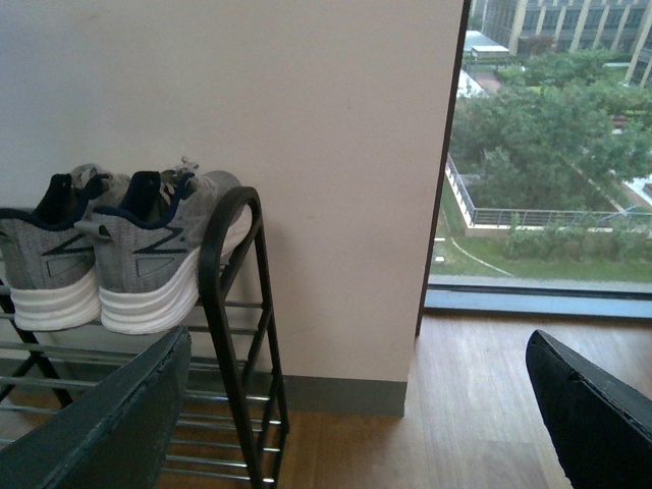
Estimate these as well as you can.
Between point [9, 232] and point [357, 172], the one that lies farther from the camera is point [357, 172].
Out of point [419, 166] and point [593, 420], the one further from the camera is point [419, 166].
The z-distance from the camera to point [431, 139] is twenty inches.
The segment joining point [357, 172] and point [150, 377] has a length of nineteen inches.
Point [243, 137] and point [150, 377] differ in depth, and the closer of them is point [150, 377].
